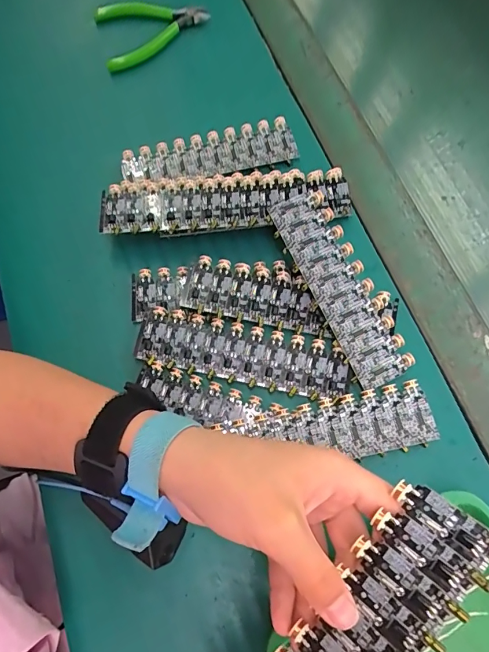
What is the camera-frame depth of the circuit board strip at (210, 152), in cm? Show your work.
Edges: (121, 172), (294, 137)
Physical span parallel to the image plane ≈ 15.7 cm
Apparent span = √((294 - 121)² + (172 - 137)²) = 177 px
Focal length ≈ 410 px
Distance from the camera = focal length · physical span / apparent span = 410 · 15.7 / 177 = 36.4 cm
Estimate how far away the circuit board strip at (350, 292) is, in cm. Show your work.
Edges: (293, 198), (392, 381)
Physical span parallel to the image plane ≈ 15.6 cm
Apparent span = √((392 - 293)² + (381 - 198)²) = 208 px
Distance from the camera = focal length · physical span / apparent span = 410 · 15.6 / 208 = 30.8 cm
